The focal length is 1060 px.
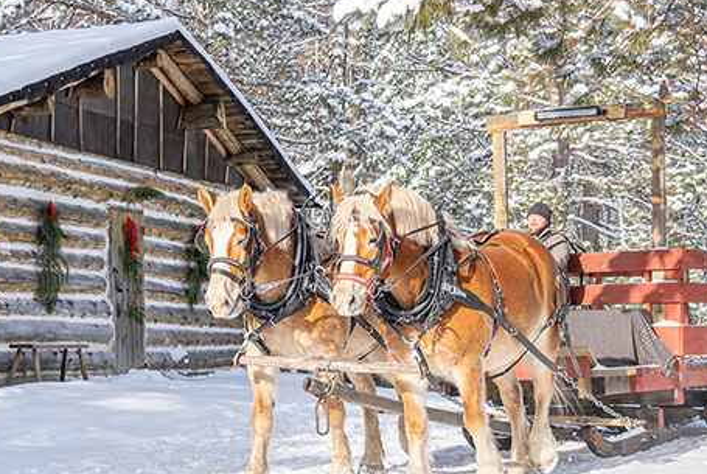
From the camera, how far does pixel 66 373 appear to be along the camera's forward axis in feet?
48.9

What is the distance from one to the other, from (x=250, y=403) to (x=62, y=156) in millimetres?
4567

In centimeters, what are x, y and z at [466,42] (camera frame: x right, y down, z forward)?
(149, -256, 1397)

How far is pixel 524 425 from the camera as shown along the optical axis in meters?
8.02

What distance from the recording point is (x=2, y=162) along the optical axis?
1394 cm

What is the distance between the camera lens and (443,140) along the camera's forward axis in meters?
23.9

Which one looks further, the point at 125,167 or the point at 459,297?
the point at 125,167

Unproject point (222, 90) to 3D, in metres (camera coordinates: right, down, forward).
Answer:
(-2.12, -2.38, 17.44)

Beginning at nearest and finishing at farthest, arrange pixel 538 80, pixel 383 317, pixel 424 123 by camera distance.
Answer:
pixel 383 317 < pixel 538 80 < pixel 424 123

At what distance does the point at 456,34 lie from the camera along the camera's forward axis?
20.0m

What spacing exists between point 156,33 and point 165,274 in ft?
13.8

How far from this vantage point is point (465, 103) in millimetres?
21396

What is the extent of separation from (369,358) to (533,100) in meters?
14.5

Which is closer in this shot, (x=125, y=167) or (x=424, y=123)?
(x=125, y=167)

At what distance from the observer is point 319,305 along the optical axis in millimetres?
7295

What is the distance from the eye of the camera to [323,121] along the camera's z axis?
24.6m

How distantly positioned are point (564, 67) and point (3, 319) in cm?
786

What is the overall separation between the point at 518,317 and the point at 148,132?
10.8 metres

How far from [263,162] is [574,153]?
757cm

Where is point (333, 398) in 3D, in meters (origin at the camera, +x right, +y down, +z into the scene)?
(-0.14, 1.15, 7.58)

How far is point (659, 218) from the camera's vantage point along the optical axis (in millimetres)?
10300

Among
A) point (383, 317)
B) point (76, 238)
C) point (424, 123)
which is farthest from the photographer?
point (424, 123)
